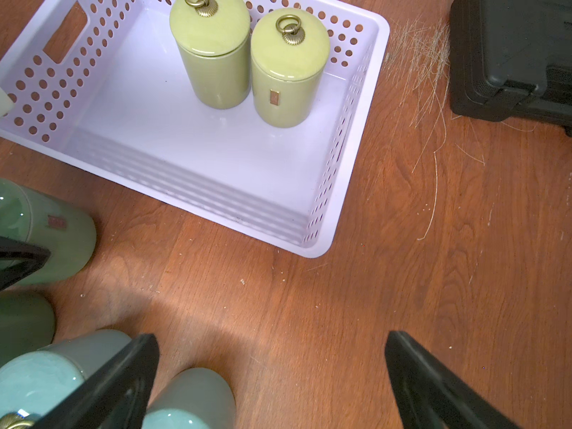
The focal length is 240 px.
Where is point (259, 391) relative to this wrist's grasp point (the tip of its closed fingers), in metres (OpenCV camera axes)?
(-0.023, 0.117, 0.149)

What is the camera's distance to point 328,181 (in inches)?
9.60

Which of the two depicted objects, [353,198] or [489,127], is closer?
[353,198]

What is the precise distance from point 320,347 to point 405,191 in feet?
0.652

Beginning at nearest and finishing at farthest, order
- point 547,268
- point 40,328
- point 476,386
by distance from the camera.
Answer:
point 40,328
point 476,386
point 547,268

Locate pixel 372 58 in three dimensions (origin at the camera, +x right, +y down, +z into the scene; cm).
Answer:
(8.6, -14.6, 24.4)

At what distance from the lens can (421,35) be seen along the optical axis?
1.184 ft

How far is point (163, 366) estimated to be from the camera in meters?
0.240

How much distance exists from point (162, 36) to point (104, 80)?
0.094m

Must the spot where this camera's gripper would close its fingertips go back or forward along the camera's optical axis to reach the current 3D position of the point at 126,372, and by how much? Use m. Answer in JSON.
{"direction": "back", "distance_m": 0.020}

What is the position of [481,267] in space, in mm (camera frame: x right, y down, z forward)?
(228, 58, 293)

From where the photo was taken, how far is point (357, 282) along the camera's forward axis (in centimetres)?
27.6

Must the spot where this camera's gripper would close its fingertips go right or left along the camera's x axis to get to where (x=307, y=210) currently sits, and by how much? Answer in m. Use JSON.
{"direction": "right", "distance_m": 0.029}

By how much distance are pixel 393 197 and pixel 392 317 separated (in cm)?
13.0

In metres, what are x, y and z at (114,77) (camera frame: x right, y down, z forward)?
(-0.223, -0.166, 0.299)

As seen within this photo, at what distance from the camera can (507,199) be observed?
12.43 inches

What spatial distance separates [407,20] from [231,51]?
297 mm

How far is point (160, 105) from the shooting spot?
0.297 metres

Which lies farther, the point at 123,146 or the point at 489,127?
the point at 489,127

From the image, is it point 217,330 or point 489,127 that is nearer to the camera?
point 217,330

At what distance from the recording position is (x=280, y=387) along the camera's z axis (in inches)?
9.72

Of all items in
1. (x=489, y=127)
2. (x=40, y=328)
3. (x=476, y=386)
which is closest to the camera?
(x=40, y=328)

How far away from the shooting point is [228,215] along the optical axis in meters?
0.276

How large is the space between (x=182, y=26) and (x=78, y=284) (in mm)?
268

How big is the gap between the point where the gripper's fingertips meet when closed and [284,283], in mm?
174

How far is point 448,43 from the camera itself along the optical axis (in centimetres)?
36.3

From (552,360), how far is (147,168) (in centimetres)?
49.6
